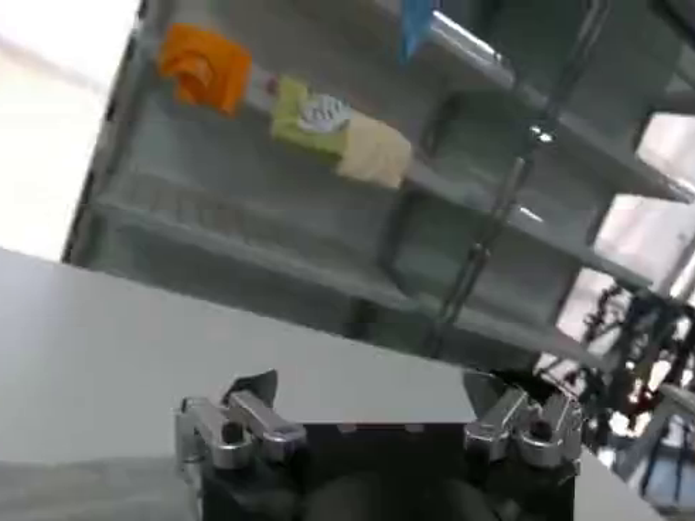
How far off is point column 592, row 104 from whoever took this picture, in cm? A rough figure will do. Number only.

187

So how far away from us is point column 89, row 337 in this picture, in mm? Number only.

447

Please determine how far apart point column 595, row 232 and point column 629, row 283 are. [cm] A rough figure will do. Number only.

30

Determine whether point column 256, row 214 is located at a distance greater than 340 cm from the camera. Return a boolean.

False

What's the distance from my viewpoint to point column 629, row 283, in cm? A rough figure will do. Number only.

213

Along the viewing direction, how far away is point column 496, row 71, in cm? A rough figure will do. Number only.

135

